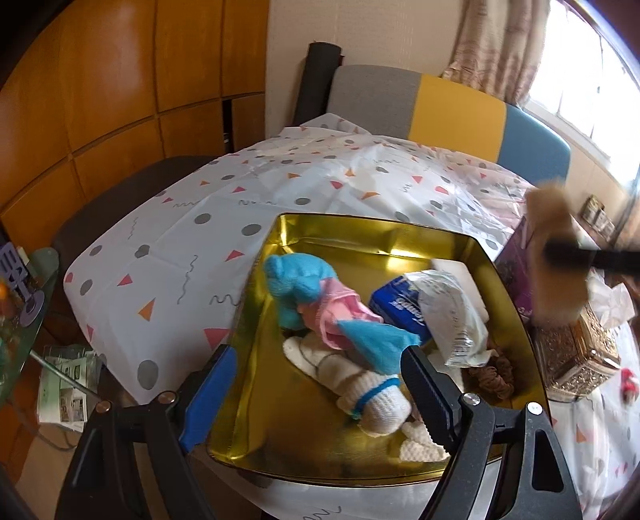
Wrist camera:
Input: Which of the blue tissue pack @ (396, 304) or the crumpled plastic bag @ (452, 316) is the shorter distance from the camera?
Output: crumpled plastic bag
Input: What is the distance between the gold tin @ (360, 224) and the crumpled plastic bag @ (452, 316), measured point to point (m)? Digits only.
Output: 0.168
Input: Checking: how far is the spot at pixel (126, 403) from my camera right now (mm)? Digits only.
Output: 175
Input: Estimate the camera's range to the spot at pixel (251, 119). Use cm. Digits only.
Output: 113.4
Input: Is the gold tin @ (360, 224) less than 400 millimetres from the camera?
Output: yep
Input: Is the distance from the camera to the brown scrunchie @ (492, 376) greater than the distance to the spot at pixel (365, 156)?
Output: nope
